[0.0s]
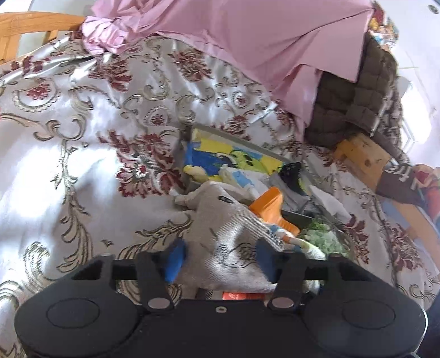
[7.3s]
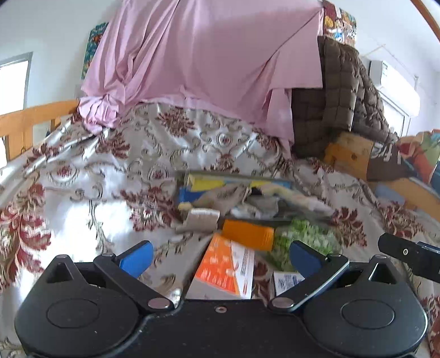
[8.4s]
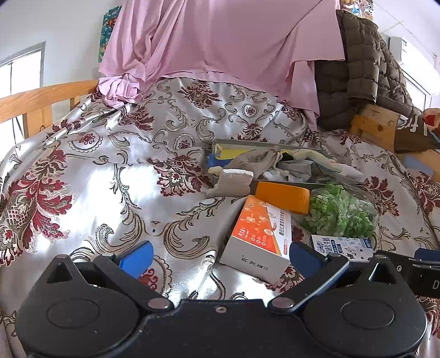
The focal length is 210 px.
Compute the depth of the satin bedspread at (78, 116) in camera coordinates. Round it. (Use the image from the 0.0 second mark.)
0.24 m from the camera.
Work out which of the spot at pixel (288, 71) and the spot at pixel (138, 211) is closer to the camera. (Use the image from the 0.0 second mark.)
Should be the spot at pixel (138, 211).
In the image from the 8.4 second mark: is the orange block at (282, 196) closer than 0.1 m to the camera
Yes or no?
no
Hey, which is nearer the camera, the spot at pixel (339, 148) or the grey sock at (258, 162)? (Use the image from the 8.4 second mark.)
The nearer one is the grey sock at (258, 162).
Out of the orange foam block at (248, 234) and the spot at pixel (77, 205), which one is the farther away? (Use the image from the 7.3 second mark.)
The orange foam block at (248, 234) is deeper.
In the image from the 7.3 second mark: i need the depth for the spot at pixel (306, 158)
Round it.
The camera is 0.91 m from the spot at pixel (306, 158).
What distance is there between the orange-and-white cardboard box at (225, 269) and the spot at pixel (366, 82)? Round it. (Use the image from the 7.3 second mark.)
Just about 1.16 m.
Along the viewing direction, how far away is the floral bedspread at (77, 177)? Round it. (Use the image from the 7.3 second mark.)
0.35 m.
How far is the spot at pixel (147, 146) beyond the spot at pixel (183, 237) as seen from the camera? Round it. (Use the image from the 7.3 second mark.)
Approximately 0.28 m.
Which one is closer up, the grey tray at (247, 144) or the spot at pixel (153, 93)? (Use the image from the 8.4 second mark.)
The closer one is the grey tray at (247, 144).
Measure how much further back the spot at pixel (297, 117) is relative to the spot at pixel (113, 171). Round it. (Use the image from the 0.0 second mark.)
Approximately 0.56 m.
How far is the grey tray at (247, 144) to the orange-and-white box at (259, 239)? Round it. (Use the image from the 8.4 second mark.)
It comes to 0.44 m.
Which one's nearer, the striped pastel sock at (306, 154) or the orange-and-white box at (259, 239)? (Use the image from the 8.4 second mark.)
The orange-and-white box is nearer.
